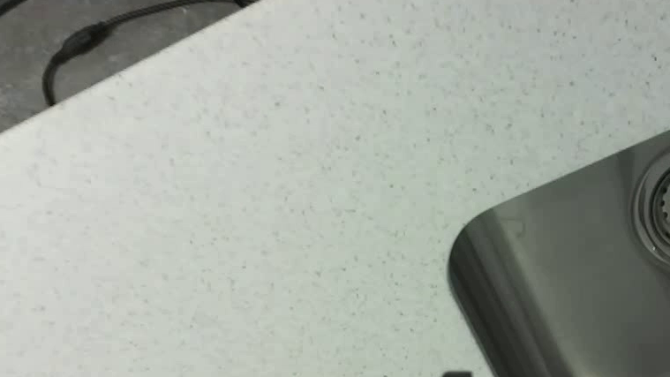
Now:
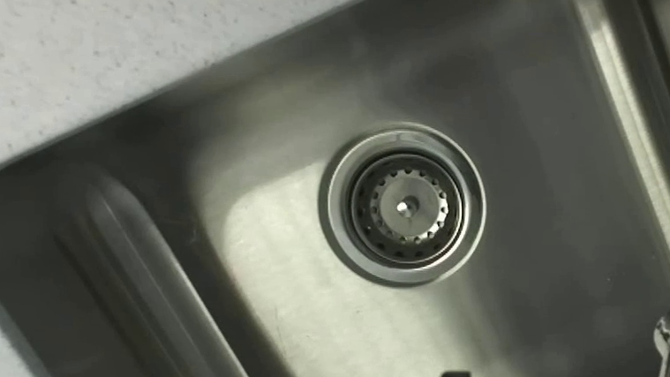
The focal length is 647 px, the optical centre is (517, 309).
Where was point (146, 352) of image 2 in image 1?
[495, 332]
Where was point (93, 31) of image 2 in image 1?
[580, 105]
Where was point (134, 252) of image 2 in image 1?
[486, 248]
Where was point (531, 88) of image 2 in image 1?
out of view
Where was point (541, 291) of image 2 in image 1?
out of view
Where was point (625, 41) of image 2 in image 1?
out of view
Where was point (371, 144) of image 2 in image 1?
out of view
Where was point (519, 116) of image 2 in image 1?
out of view
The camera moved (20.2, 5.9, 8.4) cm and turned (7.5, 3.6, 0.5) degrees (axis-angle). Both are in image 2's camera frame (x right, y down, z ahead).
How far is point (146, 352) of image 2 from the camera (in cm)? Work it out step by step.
Same point in image 1: (495, 332)
Lens distortion: small
With the camera's turn undone = (495, 332) rotated by (-7.5, -3.6, -0.5) degrees = (454, 418)
Shift in x = 454 - 146 = 308 px
Pixels from centre = 454 - 517 = -63 px
Depth = (focal length × move right - pixels from centre × move ahead) / shift = (647 × 20.2 - (-63) × 8.4) / 308 = (13069.4 - (-529.2)) / 308 = 13598.6 / 308 = 44.2 cm
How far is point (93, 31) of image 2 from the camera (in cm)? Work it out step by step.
Same point in image 1: (580, 105)
Lens distortion: small
With the camera's turn undone = (580, 105) rotated by (-7.5, -3.6, -0.5) degrees = (536, 195)
Shift in x = 536 - 93 = 443 px
Pixels from centre = 536 - 517 = 19 px
Depth = (focal length × move right - pixels from centre × move ahead) / shift = (647 × 20.2 - 19 × 8.4) / 443 = (13069.4 - 159.6) / 443 = 12909.8 / 443 = 29.1 cm
